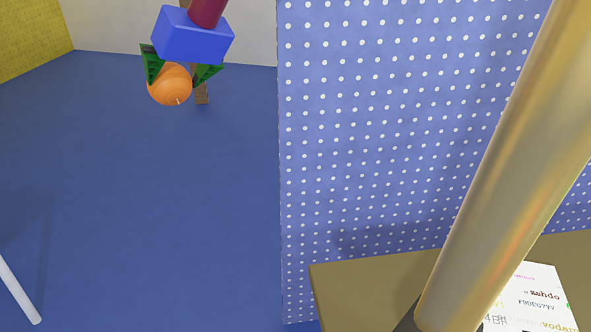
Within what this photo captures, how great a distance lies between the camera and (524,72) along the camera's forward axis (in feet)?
0.78

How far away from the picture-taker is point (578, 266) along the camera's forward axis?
0.66 metres

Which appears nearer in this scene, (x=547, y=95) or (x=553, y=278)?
(x=547, y=95)

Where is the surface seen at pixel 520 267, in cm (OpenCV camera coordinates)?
(37.7, 17.1, 63.7)

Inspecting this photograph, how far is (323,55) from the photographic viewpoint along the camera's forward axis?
29.58 inches

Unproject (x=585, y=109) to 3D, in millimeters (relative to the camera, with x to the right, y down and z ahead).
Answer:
(162, -32, 213)

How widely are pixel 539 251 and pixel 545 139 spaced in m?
0.56

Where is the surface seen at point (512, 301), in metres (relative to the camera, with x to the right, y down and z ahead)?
(0.333, 0.208, 0.584)

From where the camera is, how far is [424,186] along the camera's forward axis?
3.284 ft

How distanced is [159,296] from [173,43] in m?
1.10

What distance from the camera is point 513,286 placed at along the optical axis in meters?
0.61

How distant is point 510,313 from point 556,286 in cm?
10.9

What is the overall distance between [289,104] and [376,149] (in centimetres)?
24.8

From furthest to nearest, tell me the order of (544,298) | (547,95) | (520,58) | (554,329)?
(520,58)
(544,298)
(554,329)
(547,95)

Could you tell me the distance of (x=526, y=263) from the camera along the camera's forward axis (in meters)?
0.64

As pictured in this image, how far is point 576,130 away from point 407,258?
48.4 cm

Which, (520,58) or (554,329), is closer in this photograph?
(554,329)

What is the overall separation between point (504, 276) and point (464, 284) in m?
0.03

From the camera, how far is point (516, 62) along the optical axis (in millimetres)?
833

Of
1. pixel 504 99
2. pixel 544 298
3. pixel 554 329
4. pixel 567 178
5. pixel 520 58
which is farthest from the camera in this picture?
pixel 504 99

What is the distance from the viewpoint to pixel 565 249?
27.07 inches

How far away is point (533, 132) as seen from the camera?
23.4 centimetres
